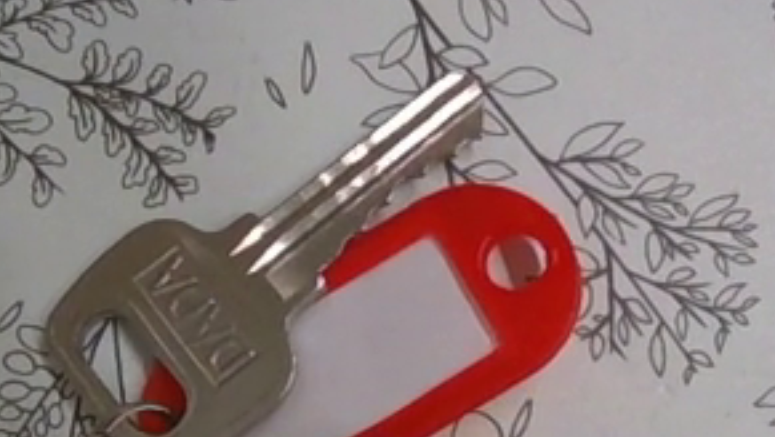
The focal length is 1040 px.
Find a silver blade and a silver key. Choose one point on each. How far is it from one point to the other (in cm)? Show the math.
Silver blade: at (307, 230), depth ~ 11.2 cm
Silver key: at (211, 302), depth ~ 11.0 cm
Offset across the image ~ 1.3 cm
Depth offset = 11.2 - 11.0 = 0.2 cm
Total distance = sqrt(offset across the image**2 + depth offset**2) = sqrt(1.3**2 + 0.2**2) = 1.3 cm
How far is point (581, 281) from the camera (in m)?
0.113
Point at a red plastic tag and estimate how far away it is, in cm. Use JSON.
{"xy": [525, 310], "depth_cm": 11.1}
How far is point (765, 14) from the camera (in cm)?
11.8
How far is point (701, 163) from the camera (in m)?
0.115
